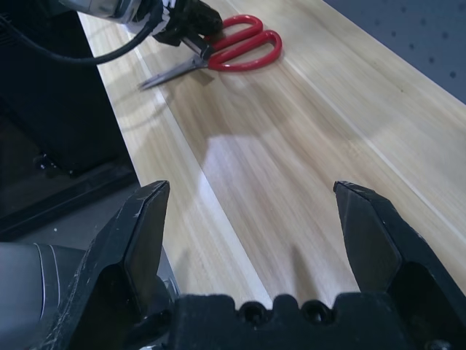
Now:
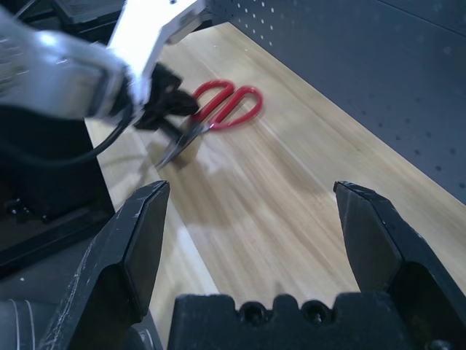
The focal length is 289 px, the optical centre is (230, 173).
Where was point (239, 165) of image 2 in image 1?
[263, 109]
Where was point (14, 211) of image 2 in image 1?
[42, 166]
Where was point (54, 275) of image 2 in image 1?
[84, 226]
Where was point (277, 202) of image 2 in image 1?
[304, 148]
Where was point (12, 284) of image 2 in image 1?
[47, 234]
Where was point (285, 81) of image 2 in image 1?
[317, 14]
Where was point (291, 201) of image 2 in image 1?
[321, 147]
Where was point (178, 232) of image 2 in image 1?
[196, 180]
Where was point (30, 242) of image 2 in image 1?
[59, 195]
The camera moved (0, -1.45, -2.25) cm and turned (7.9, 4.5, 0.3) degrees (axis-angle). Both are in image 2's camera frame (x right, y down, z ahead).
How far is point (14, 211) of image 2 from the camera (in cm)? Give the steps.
In image 1: (42, 166)
Lens distortion: small
Without the rotation = (42, 166) rotated by (-7.9, -4.5, -0.3) degrees = (7, 208)
Disparity in x = 7 - 14 = -7 px, too small to triangulate
Estimated depth: about 86.4 cm
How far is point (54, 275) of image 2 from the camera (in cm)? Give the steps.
In image 1: (84, 226)
Lens distortion: small
Without the rotation = (84, 226) rotated by (-7.9, -4.5, -0.3) degrees = (48, 273)
Disparity in x = 48 - 54 = -6 px, too small to triangulate
Estimated depth: about 82.7 cm
